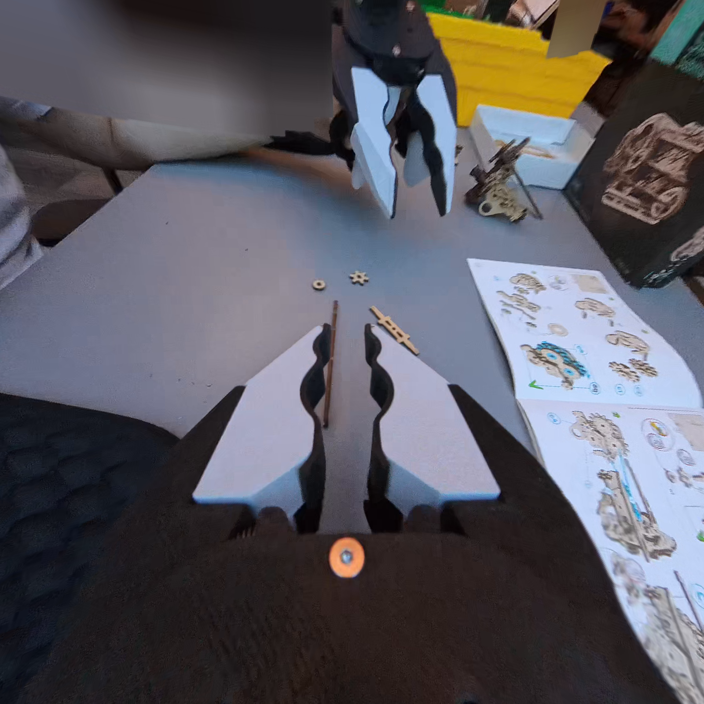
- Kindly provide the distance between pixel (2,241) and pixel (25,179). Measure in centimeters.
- 201.8 centimeters.
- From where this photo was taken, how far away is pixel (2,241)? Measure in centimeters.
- 21.6 centimeters.
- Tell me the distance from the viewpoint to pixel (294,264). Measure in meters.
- 0.255 meters.
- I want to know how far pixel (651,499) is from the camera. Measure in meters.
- 0.169 meters.
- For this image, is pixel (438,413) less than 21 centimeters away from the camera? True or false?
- True.
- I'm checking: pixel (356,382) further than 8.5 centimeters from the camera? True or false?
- True.
